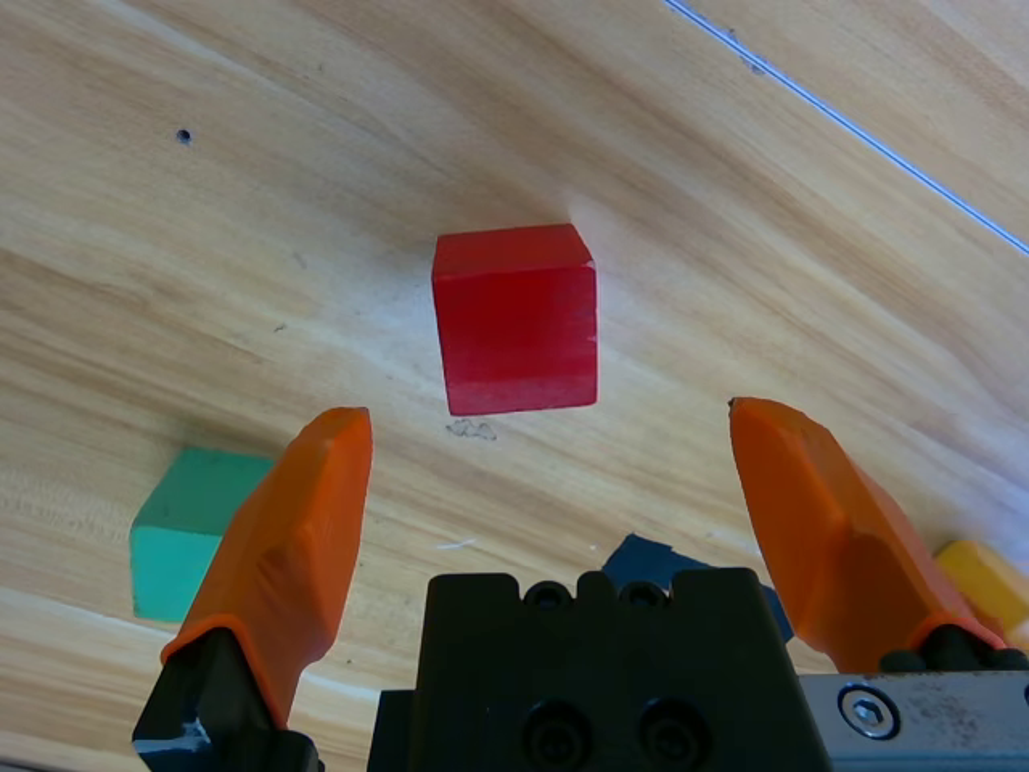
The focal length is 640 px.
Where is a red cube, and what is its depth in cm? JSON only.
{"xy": [516, 320], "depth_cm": 15.8}
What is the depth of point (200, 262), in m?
0.186
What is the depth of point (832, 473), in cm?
10.7
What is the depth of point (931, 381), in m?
0.222
